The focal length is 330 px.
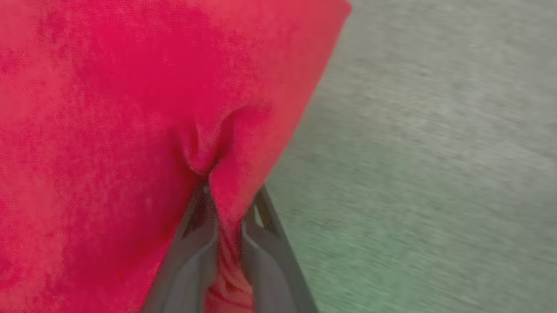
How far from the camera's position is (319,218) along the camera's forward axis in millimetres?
118

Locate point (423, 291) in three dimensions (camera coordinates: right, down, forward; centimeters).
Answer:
(4.6, 4.4, 12.0)

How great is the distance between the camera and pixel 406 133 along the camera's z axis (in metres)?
0.119

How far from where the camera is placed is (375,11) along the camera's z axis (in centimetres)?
11.9

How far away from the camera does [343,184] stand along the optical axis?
0.118 metres

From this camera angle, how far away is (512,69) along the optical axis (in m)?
0.121

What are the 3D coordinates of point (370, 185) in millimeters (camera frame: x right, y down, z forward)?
(30, 10, 118)

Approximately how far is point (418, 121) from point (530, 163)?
3.8cm

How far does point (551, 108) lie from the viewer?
121 millimetres

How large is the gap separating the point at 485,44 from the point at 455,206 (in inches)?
2.19

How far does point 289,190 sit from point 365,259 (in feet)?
0.109

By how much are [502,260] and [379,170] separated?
0.047m

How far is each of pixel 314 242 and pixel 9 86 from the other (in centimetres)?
11.6

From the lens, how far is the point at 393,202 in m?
0.119

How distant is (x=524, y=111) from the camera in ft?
0.396

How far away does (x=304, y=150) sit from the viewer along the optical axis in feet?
0.385

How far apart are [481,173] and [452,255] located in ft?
0.093

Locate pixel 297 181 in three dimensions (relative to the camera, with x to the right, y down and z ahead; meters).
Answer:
(0.006, 0.009, 0.117)
